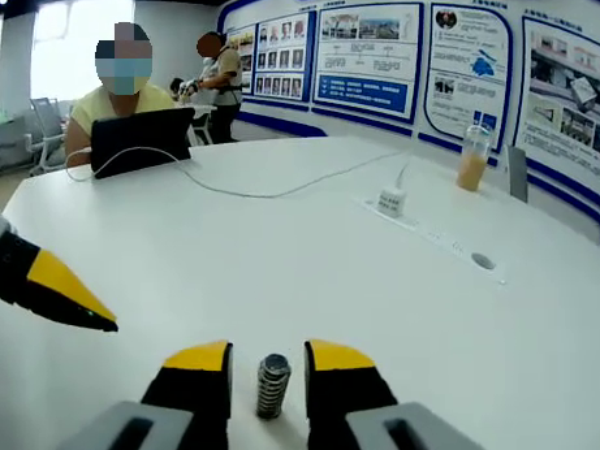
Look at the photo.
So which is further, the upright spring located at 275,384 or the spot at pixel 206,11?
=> spot at pixel 206,11
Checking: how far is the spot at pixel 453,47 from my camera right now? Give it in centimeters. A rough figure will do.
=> 149
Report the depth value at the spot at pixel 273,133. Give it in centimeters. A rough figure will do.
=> 339
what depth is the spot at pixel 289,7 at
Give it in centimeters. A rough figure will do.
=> 249
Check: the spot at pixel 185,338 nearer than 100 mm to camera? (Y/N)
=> N.
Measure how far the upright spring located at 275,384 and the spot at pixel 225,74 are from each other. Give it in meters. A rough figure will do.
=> 2.45
